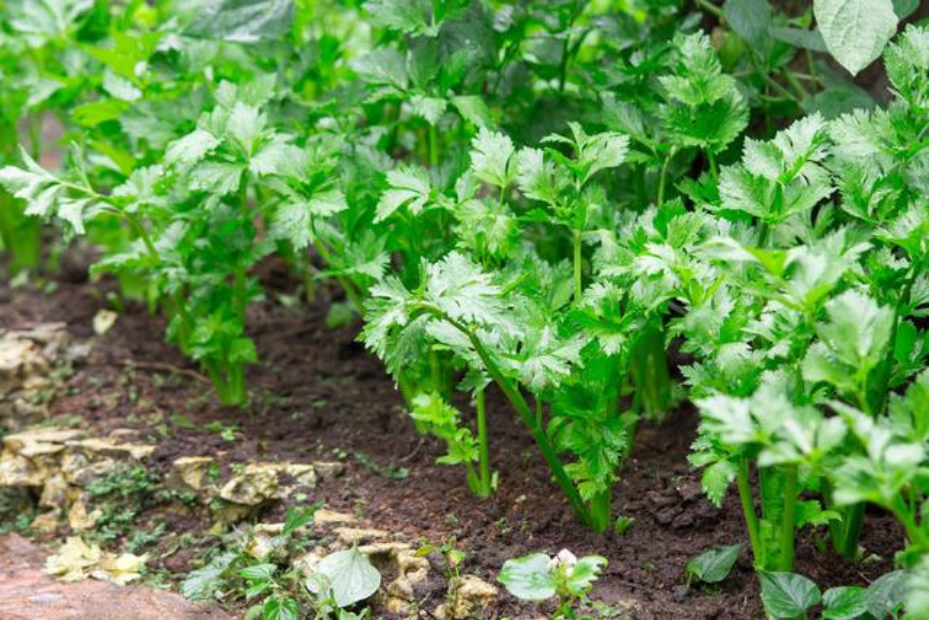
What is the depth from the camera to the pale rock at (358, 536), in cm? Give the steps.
Edges: (333, 531), (389, 534)
Physical size parallel to the image plane: about 10.1 cm
Apparent size = sqrt((389 - 333)^2 + (534 - 531)^2) = 56 px
Focal length: about 1080 px
Distance = focal length * physical size / apparent size = 1080 * 10.1 / 56 = 194.8 cm
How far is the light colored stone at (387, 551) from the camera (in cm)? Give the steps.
Edges: (360, 551), (410, 548)
Physical size parallel to the image plane: about 8.8 cm
Apparent size = sqrt((410 - 360)^2 + (551 - 548)^2) = 50 px
Distance = focal length * physical size / apparent size = 1080 * 8.8 / 50 = 190.1 cm
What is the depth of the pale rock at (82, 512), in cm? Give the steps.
Edges: (96, 508), (76, 532)
Physical size parallel to the image plane: about 6.4 cm
Apparent size = sqrt((96 - 76)^2 + (532 - 508)^2) = 31 px
Distance = focal length * physical size / apparent size = 1080 * 6.4 / 31 = 223.0 cm
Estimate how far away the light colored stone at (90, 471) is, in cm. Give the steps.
Edges: (59, 468), (115, 468)
Physical size parallel to the image plane: about 12.1 cm
Apparent size = 115 - 59 = 56 px
Distance = focal length * physical size / apparent size = 1080 * 12.1 / 56 = 233.4 cm
